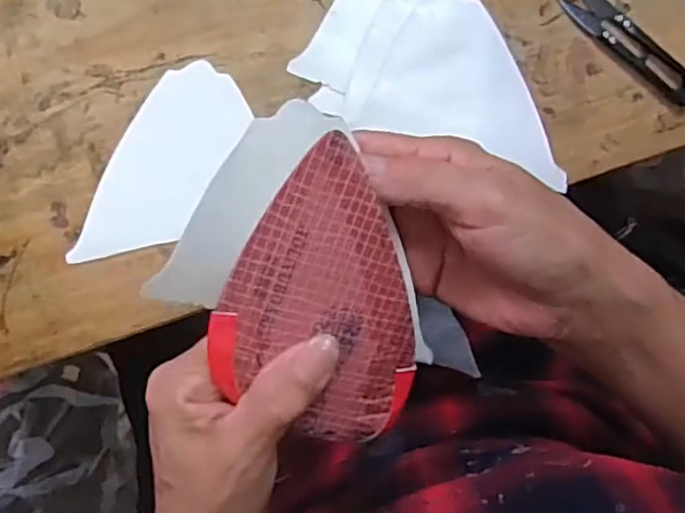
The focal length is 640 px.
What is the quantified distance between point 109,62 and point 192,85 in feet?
0.166

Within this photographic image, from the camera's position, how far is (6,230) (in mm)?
379

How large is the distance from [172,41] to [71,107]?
2.79 inches

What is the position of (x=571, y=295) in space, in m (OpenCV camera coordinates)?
(0.093, 0.015, 0.259)

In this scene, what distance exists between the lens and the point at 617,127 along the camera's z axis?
1.267 feet

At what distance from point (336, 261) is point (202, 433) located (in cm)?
8.8

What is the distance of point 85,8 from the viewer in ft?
1.236

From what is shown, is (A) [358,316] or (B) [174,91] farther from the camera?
(B) [174,91]

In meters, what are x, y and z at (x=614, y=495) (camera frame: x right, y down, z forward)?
(0.101, 0.087, 0.239)

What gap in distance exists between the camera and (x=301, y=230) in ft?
0.830

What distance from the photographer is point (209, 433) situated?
264 mm

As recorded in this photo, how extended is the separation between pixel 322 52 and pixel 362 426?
22.0 centimetres

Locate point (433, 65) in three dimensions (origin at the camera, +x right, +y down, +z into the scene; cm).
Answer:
(5.5, -11.6, 37.7)

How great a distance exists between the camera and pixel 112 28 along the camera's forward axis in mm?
378

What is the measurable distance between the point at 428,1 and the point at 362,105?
0.074 meters

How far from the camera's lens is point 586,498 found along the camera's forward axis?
0.789 feet

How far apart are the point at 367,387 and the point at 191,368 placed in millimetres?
74

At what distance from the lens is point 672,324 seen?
0.903ft

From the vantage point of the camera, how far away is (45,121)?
377 millimetres

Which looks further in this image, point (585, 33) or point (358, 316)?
point (585, 33)
